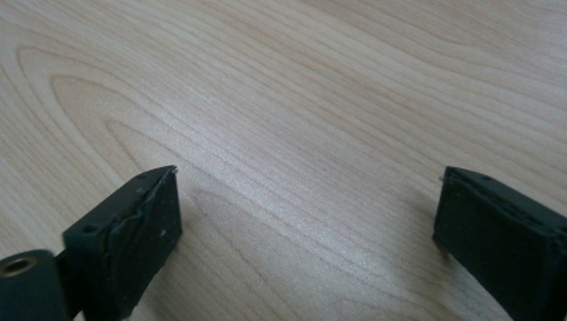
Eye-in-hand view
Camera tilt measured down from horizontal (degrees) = 65
